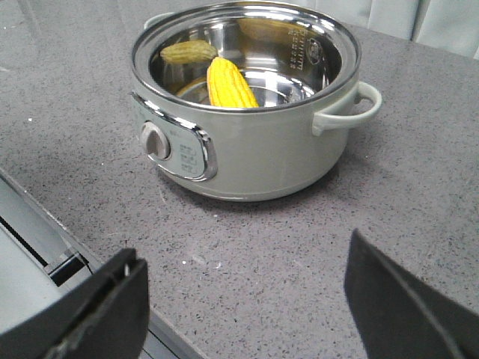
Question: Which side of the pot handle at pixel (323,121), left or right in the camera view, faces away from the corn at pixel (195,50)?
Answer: Right.

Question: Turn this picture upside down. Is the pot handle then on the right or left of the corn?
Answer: Left.

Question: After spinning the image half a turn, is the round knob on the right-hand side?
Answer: Yes.

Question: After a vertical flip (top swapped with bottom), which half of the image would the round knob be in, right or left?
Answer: Left.

